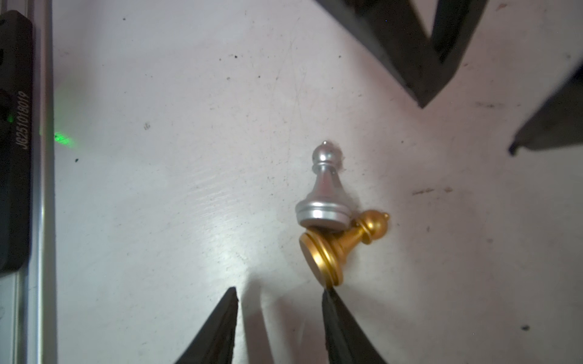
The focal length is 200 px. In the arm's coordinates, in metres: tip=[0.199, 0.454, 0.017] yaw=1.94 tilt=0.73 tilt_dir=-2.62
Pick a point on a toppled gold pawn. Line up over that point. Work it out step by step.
Toppled gold pawn: pixel (326, 248)
Spot straight below the gripper: (284, 293)
Gap right in the image ≈ 0.021 m
Gap up in the image ≈ 0.021 m
Image right, in the arm's axes = (cos(yaw), sin(yaw)) = (cos(1.94), sin(1.94)) = (-0.361, 0.933)
Image up, in the arm's axes = (-sin(yaw), cos(yaw)) = (-0.933, -0.361)
Move = gap right · image right + gap up · image up = 0.021 · (-0.361, 0.933) + 0.021 · (-0.933, -0.361) = (-0.027, 0.012) m
New position = tip + move = (0.199, 0.454) + (-0.027, 0.012) = (0.172, 0.466) m
Distance to move = √((-0.027)² + 0.012²) = 0.030 m
Lined up before moving (within 0.02 m)? 0.030 ≥ 0.02, so no
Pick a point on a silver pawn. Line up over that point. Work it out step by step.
Silver pawn: pixel (325, 210)
Spot straight below the gripper: (284, 293)
Gap right in the image ≈ 0.020 m
Gap up in the image ≈ 0.036 m
Image right, in the arm's axes = (cos(yaw), sin(yaw)) = (cos(1.94), sin(1.94)) = (-0.361, 0.933)
Image up, in the arm's axes = (-sin(yaw), cos(yaw)) = (-0.933, -0.361)
Move = gap right · image right + gap up · image up = 0.020 · (-0.361, 0.933) + 0.036 · (-0.933, -0.361) = (-0.041, 0.006) m
New position = tip + move = (0.199, 0.454) + (-0.041, 0.006) = (0.158, 0.460) m
Distance to move = √((-0.041)² + 0.006²) = 0.041 m
Lined up before moving (within 0.02 m)? 0.041 ≥ 0.02, so no
